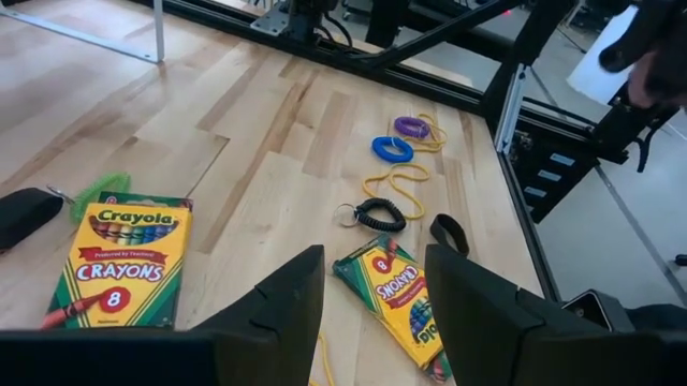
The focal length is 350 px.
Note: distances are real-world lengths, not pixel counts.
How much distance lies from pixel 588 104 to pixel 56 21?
3.998 m

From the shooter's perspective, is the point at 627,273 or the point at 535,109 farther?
the point at 627,273

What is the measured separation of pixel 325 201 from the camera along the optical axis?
0.363 m

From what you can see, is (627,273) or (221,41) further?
(627,273)

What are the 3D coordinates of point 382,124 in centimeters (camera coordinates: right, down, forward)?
(5.3, -10.5, 51.1)

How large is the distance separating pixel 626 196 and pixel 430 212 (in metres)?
2.725

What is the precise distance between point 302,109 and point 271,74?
0.099m

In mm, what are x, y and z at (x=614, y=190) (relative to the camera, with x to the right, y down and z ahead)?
(1898, -45, 2435)

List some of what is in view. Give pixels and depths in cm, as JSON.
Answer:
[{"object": "crayon boxes", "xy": [122, 257], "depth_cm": 24.4}]

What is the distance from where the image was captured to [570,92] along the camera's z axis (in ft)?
11.304

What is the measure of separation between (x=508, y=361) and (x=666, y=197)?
11.194 feet

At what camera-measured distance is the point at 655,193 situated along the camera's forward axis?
2.552 meters

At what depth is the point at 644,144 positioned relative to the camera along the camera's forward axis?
63.8 cm

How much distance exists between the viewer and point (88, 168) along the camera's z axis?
30.9 centimetres

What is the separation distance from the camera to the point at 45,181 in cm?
28.8

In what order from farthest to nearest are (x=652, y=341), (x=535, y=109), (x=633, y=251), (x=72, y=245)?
(x=633, y=251)
(x=535, y=109)
(x=72, y=245)
(x=652, y=341)

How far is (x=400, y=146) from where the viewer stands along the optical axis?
46.8cm

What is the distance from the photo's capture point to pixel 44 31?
0.446 m
